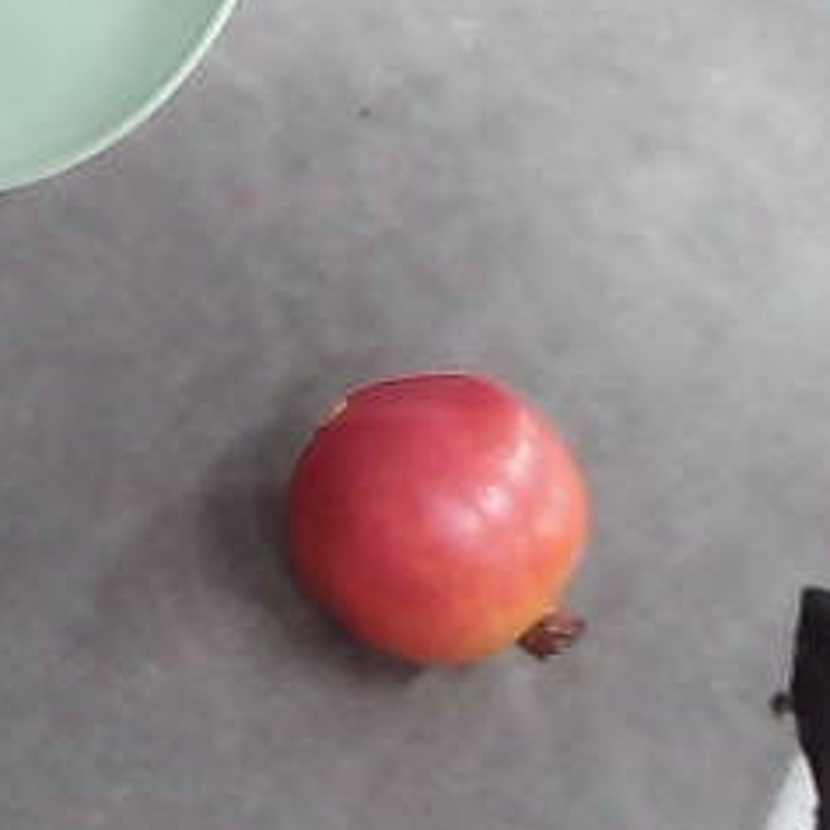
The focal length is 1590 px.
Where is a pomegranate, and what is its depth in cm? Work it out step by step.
Position in the image: (439, 520)
Opposite edges: (288, 520), (590, 520)
Size in pixels = 590 - 288 = 302 px
Real size ≈ 8.3 cm
Distance from the camera = focal length × real size / size in pixels = 1590 × 8.3 / 302 = 43.7 cm
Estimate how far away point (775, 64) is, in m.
0.814
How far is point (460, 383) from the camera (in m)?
0.448
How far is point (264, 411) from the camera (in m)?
0.501
